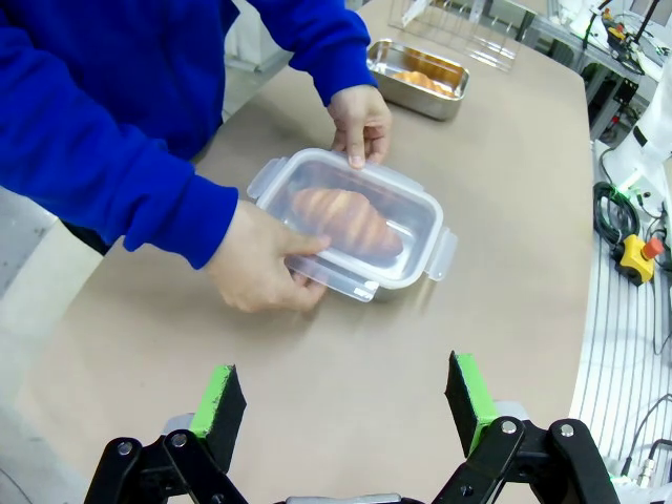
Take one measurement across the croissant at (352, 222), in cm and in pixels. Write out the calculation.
Real size ≈ 13.8 cm
Edge pixels: (300, 191), (400, 252)
Apparent size = √((400 - 300)² + (252 - 191)²) = 117 px
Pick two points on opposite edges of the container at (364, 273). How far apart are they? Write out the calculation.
Real size ≈ 25.1 cm
Edge pixels: (252, 181), (448, 267)
Apparent size = √((448 - 252)² + (267 - 181)²) = 214 px
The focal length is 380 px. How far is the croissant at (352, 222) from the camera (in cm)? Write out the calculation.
Distance from the camera = focal length · real size / apparent size = 380 · 13.8 / 117 = 44.8 cm
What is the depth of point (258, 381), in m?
0.367
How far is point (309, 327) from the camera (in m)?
0.402
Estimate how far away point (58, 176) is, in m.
0.254
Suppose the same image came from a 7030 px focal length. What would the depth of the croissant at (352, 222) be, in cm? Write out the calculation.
Distance from the camera = focal length · real size / apparent size = 7030 · 13.8 / 117 = 829.2 cm
